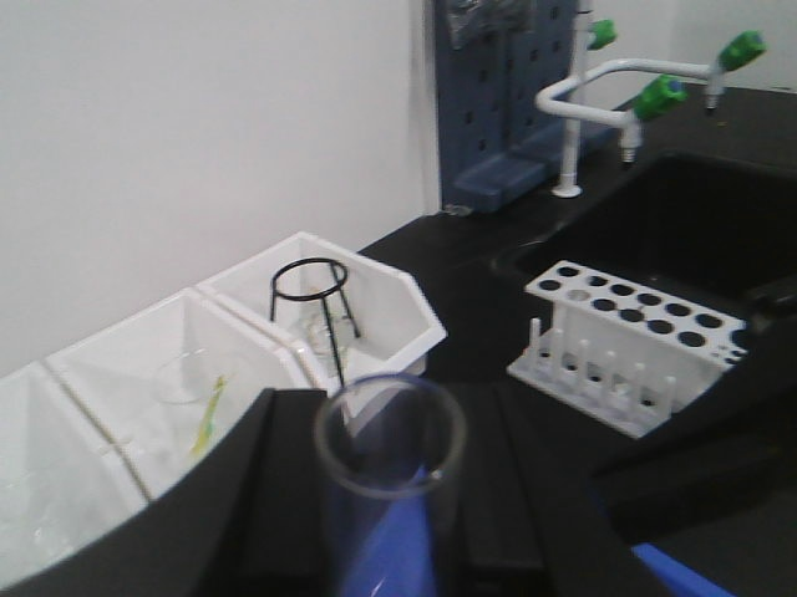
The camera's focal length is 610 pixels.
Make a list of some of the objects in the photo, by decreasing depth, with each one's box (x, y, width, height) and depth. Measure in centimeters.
1. black sink: [513, 154, 284, 163], 107.9 cm
2. blue pegboard: [435, 0, 179, 213], 106.7 cm
3. white lab faucet: [535, 0, 231, 198], 94.7 cm
4. white plastic bin: [198, 233, 248, 158], 68.9 cm
5. black wire ring: [271, 257, 78, 45], 67.8 cm
6. white plastic bin: [47, 289, 263, 208], 66.2 cm
7. yellow plastic stick: [189, 376, 39, 80], 59.9 cm
8. white test tube rack: [507, 261, 239, 177], 57.6 cm
9. white plastic bin: [0, 363, 147, 224], 56.1 cm

